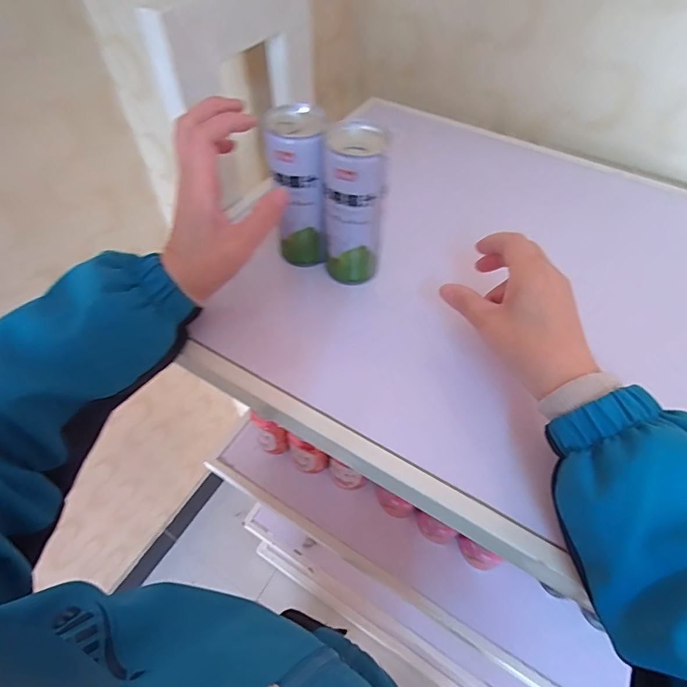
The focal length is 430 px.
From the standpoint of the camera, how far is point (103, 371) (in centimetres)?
31.2

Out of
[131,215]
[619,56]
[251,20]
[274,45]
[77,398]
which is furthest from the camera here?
[131,215]

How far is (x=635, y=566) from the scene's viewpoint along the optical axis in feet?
0.722

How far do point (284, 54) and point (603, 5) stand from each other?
354 mm

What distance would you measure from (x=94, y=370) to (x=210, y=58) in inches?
11.04

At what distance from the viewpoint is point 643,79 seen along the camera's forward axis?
509mm

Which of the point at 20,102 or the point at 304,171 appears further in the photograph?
the point at 20,102

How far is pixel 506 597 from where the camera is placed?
585mm

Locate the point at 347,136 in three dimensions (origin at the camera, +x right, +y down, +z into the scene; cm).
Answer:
(0.3, -15.6, 32.7)

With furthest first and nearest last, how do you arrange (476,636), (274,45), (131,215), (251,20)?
(131,215) > (476,636) > (274,45) > (251,20)

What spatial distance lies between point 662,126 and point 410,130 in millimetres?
314

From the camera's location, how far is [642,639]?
21.5 centimetres

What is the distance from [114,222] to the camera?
66.1 centimetres

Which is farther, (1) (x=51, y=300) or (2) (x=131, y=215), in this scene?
(2) (x=131, y=215)

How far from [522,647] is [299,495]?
352 mm

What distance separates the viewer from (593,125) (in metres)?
0.569

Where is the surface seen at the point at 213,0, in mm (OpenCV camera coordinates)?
(-106, -280, 353)

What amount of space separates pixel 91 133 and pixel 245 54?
0.325 metres

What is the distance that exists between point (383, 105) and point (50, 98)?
17.33 inches

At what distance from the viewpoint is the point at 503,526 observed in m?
0.287

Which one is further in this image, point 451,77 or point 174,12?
point 451,77

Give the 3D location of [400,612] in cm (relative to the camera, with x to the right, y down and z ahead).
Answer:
(12.1, 57.4, 92.3)

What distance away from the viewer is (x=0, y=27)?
0.465m
